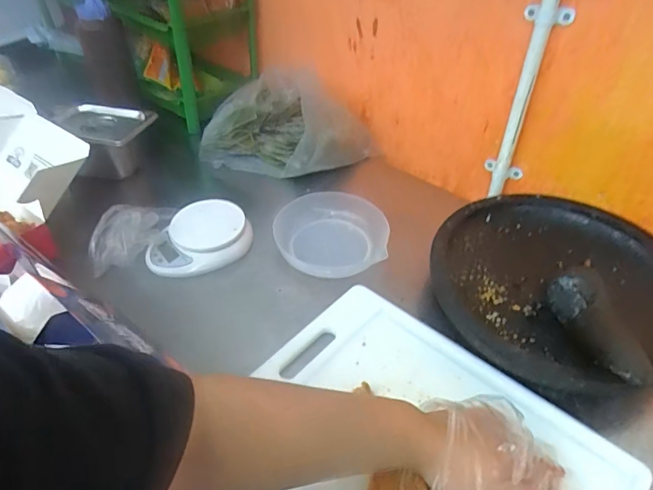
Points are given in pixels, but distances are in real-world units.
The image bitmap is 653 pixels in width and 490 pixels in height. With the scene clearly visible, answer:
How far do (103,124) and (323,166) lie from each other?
0.390 metres

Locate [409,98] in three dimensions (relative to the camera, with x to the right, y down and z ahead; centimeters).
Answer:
(14.6, -26.0, 82.5)

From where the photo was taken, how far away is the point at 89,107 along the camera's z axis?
76.8cm

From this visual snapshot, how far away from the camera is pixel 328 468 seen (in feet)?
1.137

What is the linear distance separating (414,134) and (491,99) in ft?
0.525

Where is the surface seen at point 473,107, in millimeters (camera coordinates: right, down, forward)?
(234, -219, 746)

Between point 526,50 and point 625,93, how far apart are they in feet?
0.445

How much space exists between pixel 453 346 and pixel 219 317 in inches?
11.39

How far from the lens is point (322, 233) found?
69.7 centimetres

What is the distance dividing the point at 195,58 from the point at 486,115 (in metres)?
0.629

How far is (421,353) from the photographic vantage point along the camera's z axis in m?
0.524

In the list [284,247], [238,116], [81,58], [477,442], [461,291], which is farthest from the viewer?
[81,58]

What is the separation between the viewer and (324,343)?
1.796ft

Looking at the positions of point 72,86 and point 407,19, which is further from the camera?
point 72,86

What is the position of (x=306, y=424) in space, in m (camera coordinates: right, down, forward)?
(-0.015, 0.132, 0.338)

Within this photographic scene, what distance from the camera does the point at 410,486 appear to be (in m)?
0.388

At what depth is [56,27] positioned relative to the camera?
1.010 meters

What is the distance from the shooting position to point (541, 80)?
2.133ft

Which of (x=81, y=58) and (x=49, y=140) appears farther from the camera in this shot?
(x=81, y=58)

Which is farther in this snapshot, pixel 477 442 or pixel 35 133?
pixel 35 133

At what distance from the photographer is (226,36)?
89.7 centimetres

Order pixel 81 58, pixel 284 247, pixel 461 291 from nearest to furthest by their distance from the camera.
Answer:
1. pixel 461 291
2. pixel 284 247
3. pixel 81 58

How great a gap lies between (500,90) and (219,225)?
0.466 metres
